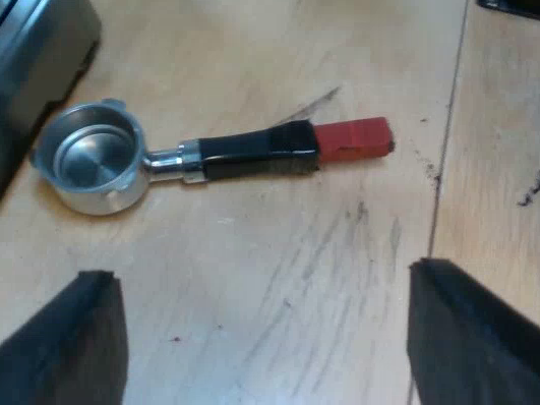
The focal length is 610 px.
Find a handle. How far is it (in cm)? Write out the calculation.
Position in the image: (282, 150)
Opposite edges: (201, 162), (317, 144)
Apparent size = sqrt((317 - 201)^2 + (162 - 144)^2) = 117 px
Actual size ≈ 7.0 cm
Distance from the camera = focal length * actual size / apparent size = 610 * 7.0 / 117 = 36.5 cm
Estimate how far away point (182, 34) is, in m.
0.452
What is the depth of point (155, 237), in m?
0.360
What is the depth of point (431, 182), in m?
0.391
